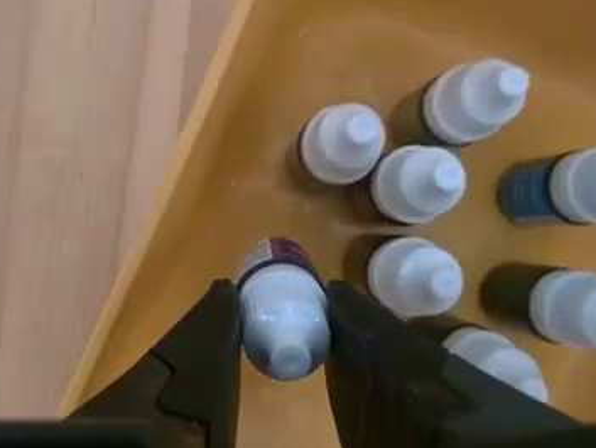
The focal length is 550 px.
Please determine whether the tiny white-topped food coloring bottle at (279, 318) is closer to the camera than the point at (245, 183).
Yes.
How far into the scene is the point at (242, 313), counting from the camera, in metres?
Roughly 0.096 metres.
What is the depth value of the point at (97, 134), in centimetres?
I'd estimate 14.5 centimetres.
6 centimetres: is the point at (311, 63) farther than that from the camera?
Yes.
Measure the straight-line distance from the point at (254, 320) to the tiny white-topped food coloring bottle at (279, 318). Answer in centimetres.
I get 0.5 centimetres.
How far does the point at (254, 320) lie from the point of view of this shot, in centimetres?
Somewhere near 9.3 centimetres.
